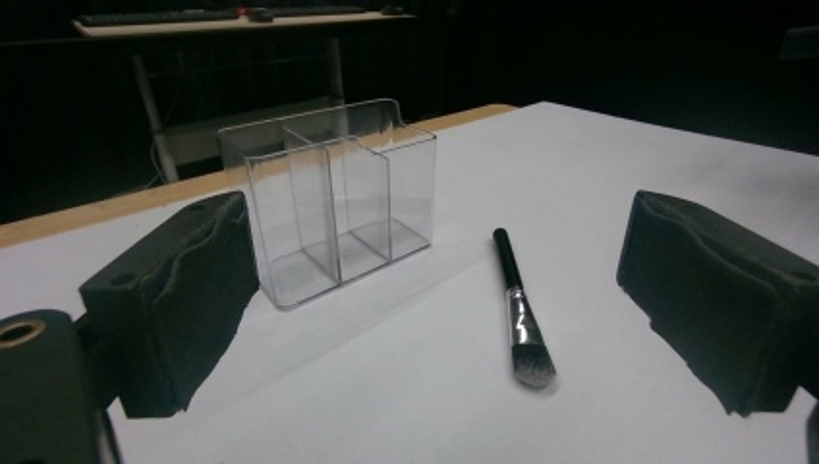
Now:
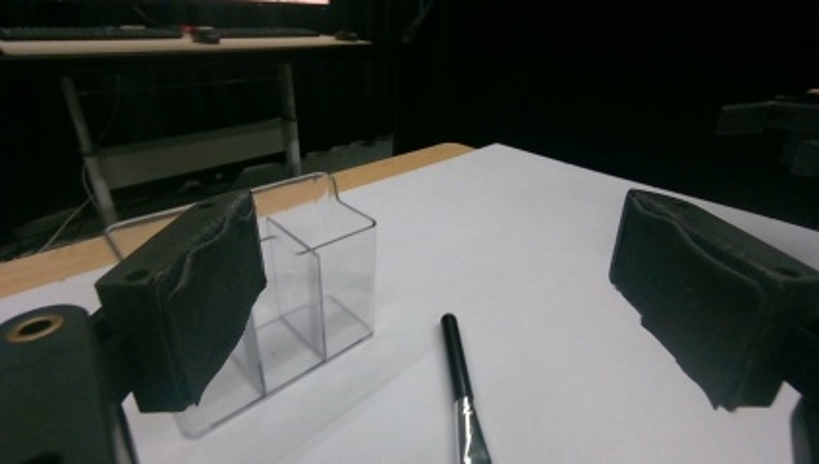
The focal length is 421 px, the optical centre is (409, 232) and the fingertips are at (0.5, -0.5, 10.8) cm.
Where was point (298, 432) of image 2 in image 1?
[370, 311]
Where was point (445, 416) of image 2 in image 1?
[498, 303]
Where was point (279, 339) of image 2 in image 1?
[349, 246]
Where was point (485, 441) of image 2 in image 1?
[534, 317]
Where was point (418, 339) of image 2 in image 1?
[472, 249]
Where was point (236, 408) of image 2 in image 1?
[317, 292]
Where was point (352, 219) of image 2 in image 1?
[416, 134]
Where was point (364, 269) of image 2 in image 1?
[423, 196]
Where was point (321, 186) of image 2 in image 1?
[388, 113]
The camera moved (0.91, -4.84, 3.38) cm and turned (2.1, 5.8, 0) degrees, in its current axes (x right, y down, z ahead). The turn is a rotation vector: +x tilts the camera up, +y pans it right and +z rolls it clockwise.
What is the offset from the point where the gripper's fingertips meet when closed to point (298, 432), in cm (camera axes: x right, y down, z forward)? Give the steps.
Same point in image 1: (370, 311)
Lens distortion: small
With the camera's turn undone = (370, 311) rotated by (-2.1, -5.8, 0) degrees = (326, 328)
Parallax in y = 328 - 432 = -104 px
Pixels from centre = 328 - 232 = 96 px
Depth = (focal length * move down - pixels from centre * move ahead) / parallax = (421 * (-4.84) - 96 * 3.38) / (-104) = (-2037.64 - 324.48) / (-104) = -2362.12 / (-104) = 22.7 cm
Right of the camera ~ -6.1 cm
Down from the camera ~ 10.9 cm
Offset = (right, down, depth) - fingertips = (-6.1, 10.9, 22.7) - (0.5, -0.5, 10.8) = (-6.6, 11.4, 11.9) cm
Between the fingers? no
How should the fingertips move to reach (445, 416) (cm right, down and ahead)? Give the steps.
Same point in image 1: (498, 303)
Lens distortion: small
With the camera's turn undone = (498, 303) rotated by (-2.1, -5.8, 0) degrees = (455, 318)
Parallax in y = 318 - 416 = -98 px
Pixels from centre = 318 - 232 = 86 px
Depth = (focal length * move down - pixels from centre * move ahead) / parallax = (421 * (-4.84) - 86 * 3.38) / (-98) = (-2037.64 - 290.68) / (-98) = -2328.32 / (-98) = 23.8 cm
Right of the camera = (x - centre x) * depth / focal length = (445 - 409) * 23.8 / 421 = 2.0 cm
Down from the camera = (y - centre y) * depth / focal length = (416 - 232) * 23.8 / 421 = 10.4 cm
Offset = (right, down, depth) - fingertips = (2.0, 10.4, 23.8) - (0.5, -0.5, 10.8) = (1.5, 10.9, 13.0) cm
Between the fingers? no
